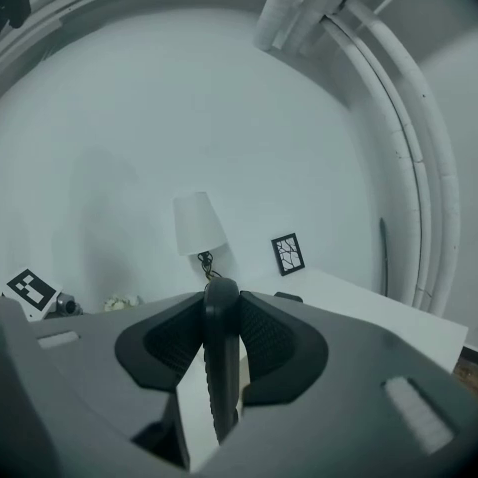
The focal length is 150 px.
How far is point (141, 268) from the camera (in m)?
0.524
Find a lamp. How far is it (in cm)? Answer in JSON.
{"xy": [199, 230], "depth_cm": 42.9}
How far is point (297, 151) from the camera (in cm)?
63.3
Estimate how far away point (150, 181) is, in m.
0.535
